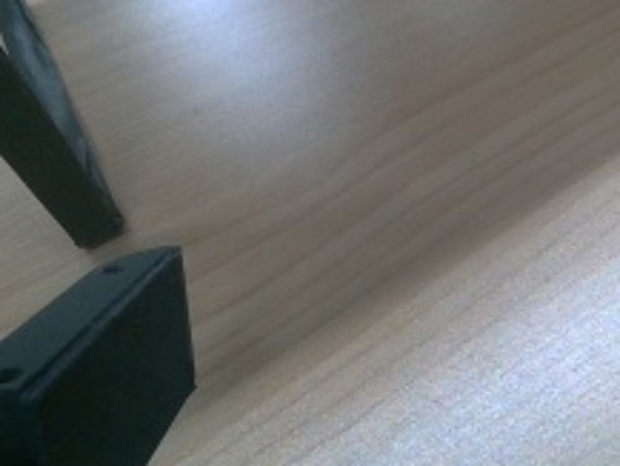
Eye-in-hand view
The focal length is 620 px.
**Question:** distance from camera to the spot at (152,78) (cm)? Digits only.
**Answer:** 23.4

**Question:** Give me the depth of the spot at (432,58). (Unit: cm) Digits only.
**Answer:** 20.7

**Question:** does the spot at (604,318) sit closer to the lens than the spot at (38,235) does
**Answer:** yes

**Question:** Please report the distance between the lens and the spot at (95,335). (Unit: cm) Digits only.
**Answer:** 7.6

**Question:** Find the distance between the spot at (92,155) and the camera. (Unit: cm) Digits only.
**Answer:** 21.1

